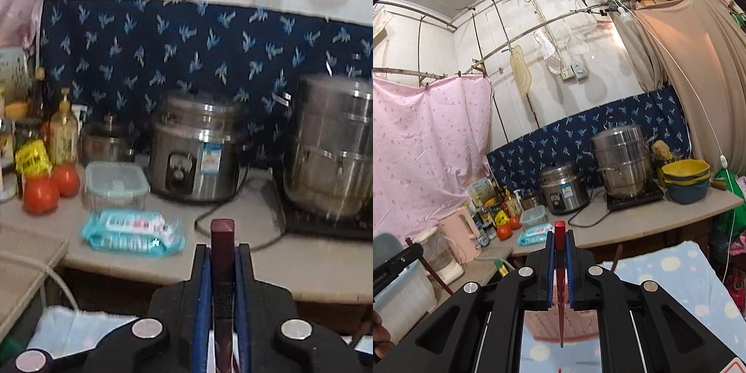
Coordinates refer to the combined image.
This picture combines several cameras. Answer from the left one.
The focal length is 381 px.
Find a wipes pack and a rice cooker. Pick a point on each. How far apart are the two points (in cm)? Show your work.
Wipes pack: at (132, 232), depth: about 71.2 cm
Rice cooker: at (197, 150), depth: about 90.8 cm
Difference across the image: about 19.7 cm
Depth difference = 90.8 - 71.2 = 19.6 cm
Distance = sqrt(difference across the image^2 + depth difference^2) = sqrt(19.7^2 + 19.6^2) = 27.8 cm
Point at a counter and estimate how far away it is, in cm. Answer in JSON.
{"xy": [333, 274], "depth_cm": 73.6}
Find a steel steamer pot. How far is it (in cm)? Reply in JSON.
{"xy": [346, 150], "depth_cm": 81.9}
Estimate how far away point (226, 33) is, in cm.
110.5
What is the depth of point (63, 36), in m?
1.13
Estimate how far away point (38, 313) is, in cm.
56.3
